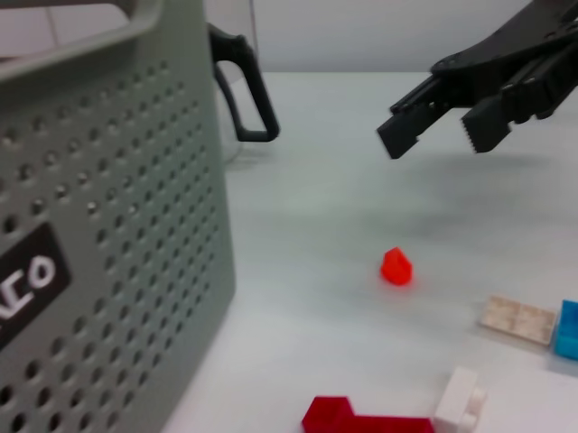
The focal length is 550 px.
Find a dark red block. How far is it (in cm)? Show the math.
Pixel: (328, 412)
Endpoints: (305, 414), (353, 414)
Apparent size = 353 − 305 = 48 px
True size ≈ 1.9 cm
Distance = focal length × true size ÷ apparent size = 550 × 1.9 ÷ 48 = 21.8 cm
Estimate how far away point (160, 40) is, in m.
0.205
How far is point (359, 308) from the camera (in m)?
0.299
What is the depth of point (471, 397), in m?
0.222
